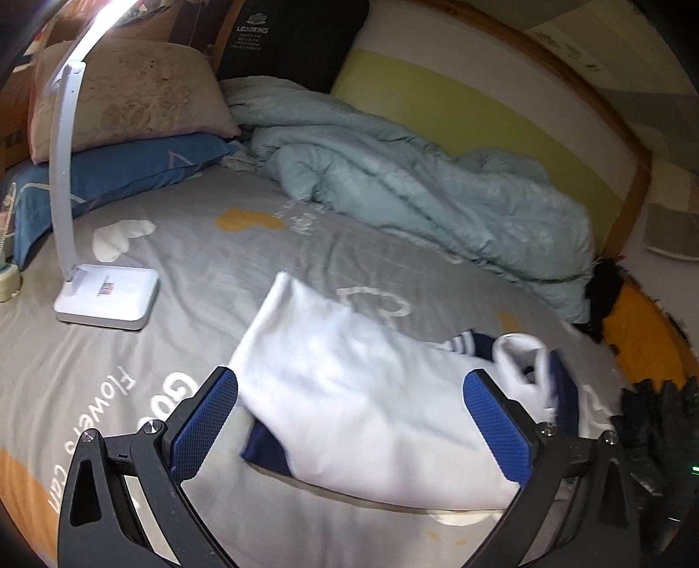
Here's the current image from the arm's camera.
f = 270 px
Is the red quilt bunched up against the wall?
The quilt bunched up against the wall is pale blue, not red.
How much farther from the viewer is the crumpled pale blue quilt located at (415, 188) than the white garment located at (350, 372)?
The crumpled pale blue quilt located at (415, 188) is farther by 36.3 centimeters.
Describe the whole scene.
The photo shows a bed with a grey printed sheet, where a white garment with navy parts lies in front of an open two-jawed gripper. A lit white desk lamp stands on the left near some pillows, and a pale blue quilt is heaped at the back against a green and white wall. Some dark and orange items are bunched at the right edge.
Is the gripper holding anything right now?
No, its two jaws are open and don't appear to be gripping anything.
